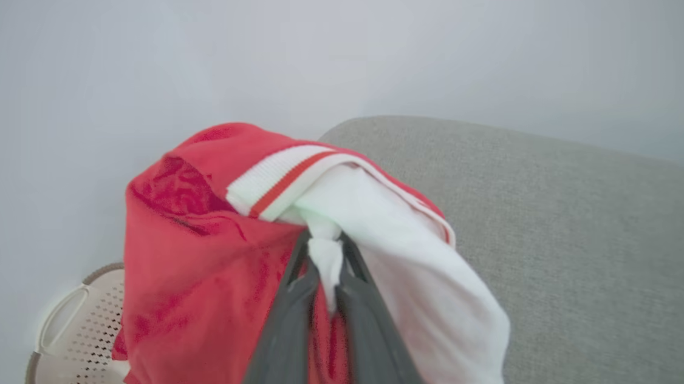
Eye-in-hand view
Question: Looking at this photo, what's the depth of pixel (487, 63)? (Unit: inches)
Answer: 14.3

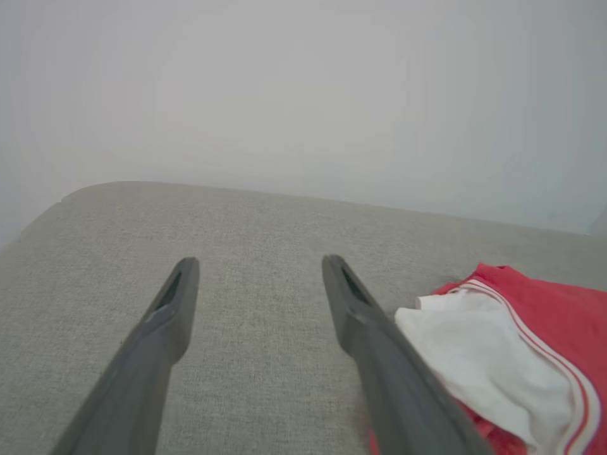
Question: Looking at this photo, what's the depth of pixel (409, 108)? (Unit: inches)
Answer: 21.5

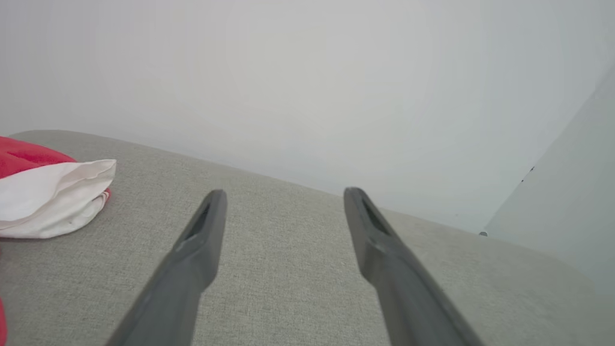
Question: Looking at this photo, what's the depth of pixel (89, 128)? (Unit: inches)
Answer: 20.4

